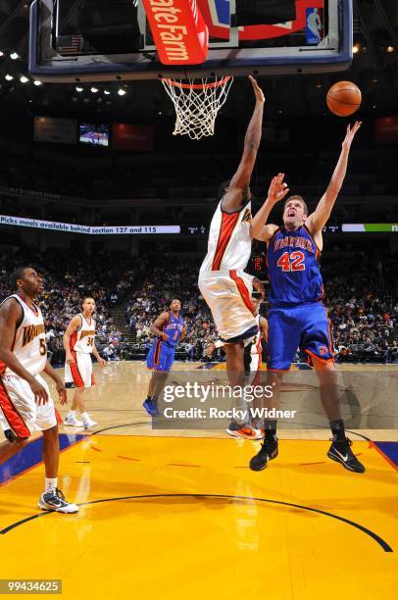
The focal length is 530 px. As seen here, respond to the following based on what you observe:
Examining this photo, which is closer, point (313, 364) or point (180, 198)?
point (313, 364)

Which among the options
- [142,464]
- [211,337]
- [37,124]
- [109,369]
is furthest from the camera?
[37,124]

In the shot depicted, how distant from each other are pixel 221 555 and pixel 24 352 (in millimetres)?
2139

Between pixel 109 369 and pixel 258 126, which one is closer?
pixel 258 126

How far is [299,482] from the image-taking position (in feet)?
16.3

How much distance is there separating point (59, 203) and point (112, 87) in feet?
22.3

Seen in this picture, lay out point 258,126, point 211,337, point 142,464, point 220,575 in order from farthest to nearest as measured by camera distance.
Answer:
point 211,337 → point 142,464 → point 258,126 → point 220,575

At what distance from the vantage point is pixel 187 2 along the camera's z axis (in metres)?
3.96

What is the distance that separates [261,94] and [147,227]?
2353cm

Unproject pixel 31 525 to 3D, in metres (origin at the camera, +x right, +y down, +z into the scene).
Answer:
(-1.22, 1.65, 3.86)

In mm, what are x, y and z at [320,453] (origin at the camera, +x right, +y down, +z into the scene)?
(1397, 1770, 6094)

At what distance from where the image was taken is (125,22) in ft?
14.1

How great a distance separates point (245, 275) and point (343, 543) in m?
1.95

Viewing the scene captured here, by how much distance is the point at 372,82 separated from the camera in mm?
24094

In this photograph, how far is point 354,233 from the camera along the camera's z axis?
90.7 feet

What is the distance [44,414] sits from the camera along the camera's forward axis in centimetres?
428

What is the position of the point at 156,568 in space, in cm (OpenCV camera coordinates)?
(-26, 160, 316)

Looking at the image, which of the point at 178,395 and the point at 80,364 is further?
the point at 178,395

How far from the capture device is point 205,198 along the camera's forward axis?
91.5 feet

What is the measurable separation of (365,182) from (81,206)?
15.2m

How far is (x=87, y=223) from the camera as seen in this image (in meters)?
28.1

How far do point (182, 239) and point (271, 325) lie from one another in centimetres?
2507

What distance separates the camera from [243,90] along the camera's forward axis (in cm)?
2562
